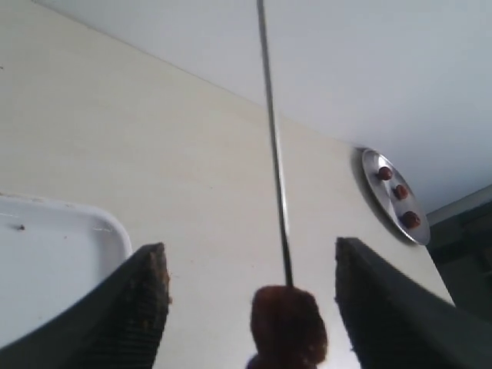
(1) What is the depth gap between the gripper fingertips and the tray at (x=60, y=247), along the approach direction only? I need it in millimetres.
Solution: That'd be 115 millimetres.
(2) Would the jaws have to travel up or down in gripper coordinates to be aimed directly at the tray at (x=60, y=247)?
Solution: Shift down.
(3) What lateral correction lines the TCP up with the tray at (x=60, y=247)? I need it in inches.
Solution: Estimate: 4.8 inches to the left.
